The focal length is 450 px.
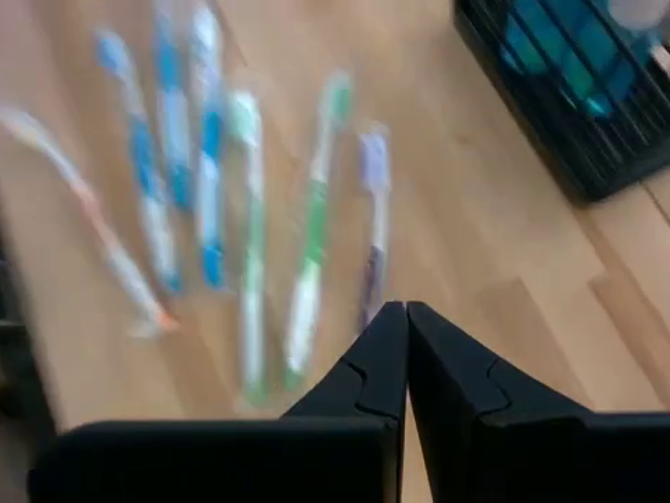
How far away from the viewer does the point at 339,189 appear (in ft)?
0.895

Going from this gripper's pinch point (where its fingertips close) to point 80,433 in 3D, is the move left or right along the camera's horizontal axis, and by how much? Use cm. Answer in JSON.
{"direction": "left", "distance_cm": 3.8}

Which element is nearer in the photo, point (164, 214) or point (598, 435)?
point (598, 435)

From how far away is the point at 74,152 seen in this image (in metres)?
0.306

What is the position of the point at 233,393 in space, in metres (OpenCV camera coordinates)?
(-0.056, 0.079, 0.258)

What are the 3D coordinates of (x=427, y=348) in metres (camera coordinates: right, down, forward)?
(0.017, 0.018, 0.082)

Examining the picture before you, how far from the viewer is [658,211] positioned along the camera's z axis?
242 millimetres

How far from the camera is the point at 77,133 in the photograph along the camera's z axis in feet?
1.012

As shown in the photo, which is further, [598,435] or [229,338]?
[229,338]

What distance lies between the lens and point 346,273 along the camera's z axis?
0.860ft

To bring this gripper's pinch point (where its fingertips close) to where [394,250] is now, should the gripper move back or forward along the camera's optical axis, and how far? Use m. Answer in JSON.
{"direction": "forward", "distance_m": 0.152}

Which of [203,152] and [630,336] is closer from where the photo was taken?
[630,336]

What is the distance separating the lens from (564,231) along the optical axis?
24.8 centimetres

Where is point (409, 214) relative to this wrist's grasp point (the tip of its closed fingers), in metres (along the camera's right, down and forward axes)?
(0.025, -0.039, 0.155)

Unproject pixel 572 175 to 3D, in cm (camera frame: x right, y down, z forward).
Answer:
(13.4, -4.3, 24.5)

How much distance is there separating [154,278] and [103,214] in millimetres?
56

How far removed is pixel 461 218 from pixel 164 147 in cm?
19.0

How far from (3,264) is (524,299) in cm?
31.0

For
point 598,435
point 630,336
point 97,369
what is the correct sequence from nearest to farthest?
point 598,435 < point 630,336 < point 97,369

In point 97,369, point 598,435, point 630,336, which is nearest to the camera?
point 598,435

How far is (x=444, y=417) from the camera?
73 mm

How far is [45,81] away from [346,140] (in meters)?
0.214

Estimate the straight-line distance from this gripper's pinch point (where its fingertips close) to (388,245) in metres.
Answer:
0.155

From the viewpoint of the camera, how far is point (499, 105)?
0.881 feet

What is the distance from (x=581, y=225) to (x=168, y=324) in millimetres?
243

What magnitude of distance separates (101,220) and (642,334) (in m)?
0.323

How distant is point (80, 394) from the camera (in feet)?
0.892
